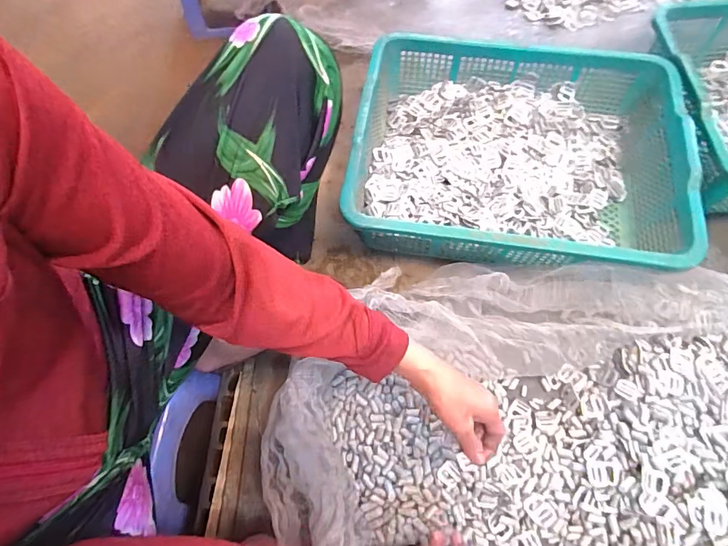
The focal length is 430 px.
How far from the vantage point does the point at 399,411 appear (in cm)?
54.6

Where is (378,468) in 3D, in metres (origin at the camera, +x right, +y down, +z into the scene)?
(0.017, 0.237, 0.518)

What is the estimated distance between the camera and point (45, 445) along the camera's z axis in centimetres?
24.6

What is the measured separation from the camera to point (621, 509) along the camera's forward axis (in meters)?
0.487

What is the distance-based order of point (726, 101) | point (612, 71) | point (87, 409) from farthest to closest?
point (726, 101) → point (612, 71) → point (87, 409)

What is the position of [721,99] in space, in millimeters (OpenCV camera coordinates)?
(672, -326, 804)

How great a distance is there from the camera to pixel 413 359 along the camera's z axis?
1.377 feet

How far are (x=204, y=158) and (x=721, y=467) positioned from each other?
24.26 inches

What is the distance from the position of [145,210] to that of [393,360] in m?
0.252

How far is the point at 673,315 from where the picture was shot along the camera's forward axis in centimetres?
60.0

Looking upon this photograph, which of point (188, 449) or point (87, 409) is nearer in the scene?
point (87, 409)

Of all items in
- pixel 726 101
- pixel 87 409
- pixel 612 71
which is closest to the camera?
pixel 87 409

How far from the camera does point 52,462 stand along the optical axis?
0.248m

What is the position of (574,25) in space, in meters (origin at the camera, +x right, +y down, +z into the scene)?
(0.448, -0.526, 0.910)

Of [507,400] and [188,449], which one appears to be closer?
[507,400]

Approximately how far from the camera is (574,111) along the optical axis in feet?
2.441

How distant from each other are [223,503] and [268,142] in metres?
0.450

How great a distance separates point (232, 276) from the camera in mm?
336

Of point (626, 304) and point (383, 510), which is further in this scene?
point (626, 304)

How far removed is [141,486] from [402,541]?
11.26 inches

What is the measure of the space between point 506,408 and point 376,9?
32.26 inches

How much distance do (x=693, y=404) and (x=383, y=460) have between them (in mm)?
383

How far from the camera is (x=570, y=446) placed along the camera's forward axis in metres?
0.540
